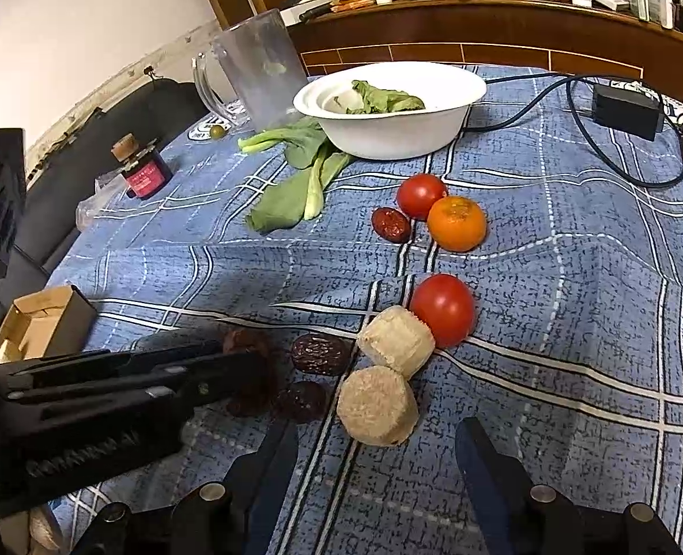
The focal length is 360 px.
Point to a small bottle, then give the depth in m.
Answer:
(144,169), 0.395 m

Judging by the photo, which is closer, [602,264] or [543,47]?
[602,264]

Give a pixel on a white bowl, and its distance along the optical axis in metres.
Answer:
[391,135], 0.232 metres

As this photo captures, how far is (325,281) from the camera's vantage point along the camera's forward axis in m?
0.204

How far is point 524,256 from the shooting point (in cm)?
16.2

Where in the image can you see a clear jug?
[259, 68]

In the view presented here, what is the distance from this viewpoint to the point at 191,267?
0.849 ft

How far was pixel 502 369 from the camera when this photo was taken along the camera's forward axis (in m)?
0.138

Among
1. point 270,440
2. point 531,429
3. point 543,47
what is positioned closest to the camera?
point 270,440

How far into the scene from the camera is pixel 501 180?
0.220 metres

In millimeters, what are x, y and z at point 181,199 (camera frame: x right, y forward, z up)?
(-178, 363, 92)

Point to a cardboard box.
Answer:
[43,325]

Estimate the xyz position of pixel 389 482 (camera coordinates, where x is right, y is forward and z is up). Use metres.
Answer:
(0.018, 0.122, -0.080)

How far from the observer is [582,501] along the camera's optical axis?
0.290 feet

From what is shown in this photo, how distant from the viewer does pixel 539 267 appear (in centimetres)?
15.4

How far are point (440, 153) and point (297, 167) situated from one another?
0.126 metres

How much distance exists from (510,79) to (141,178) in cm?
46.6

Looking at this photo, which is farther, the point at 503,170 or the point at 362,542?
the point at 503,170

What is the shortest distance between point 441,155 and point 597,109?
6.75 inches

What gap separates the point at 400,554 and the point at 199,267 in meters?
0.230

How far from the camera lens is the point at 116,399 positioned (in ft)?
0.255
